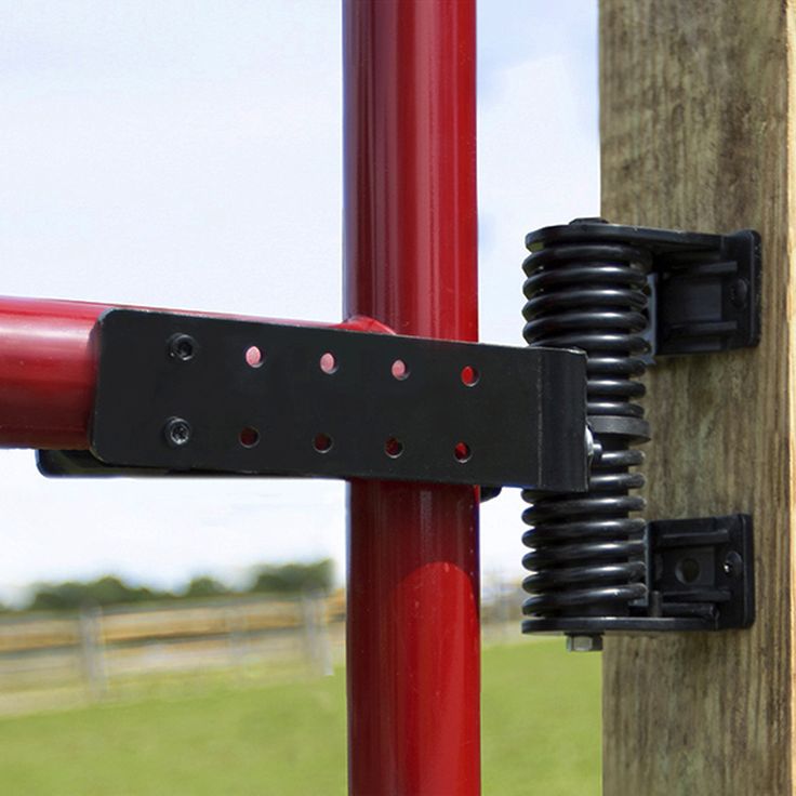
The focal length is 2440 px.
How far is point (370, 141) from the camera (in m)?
0.927
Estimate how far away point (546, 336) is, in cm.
98.3
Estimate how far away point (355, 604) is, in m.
0.912
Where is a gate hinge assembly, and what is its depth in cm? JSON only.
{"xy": [472, 419], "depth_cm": 90.1}
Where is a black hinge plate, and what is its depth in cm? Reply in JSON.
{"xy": [337, 405], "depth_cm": 87.5}
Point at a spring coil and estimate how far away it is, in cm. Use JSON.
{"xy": [600, 516], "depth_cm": 96.1}
